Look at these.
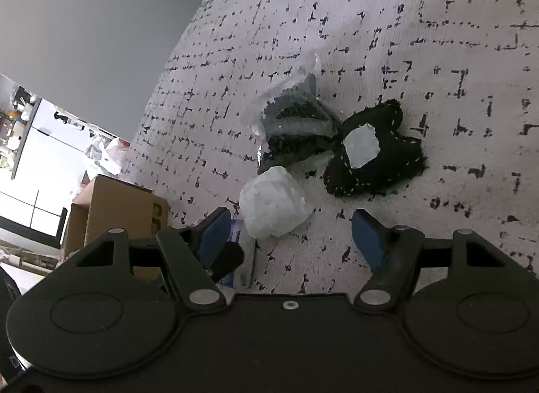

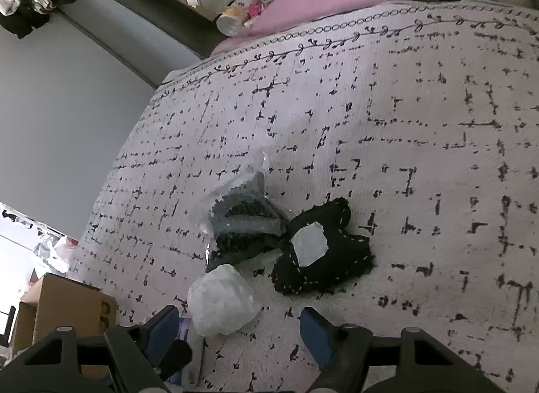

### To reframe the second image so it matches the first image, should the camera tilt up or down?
down

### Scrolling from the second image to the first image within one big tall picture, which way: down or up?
down

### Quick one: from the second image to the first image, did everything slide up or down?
up

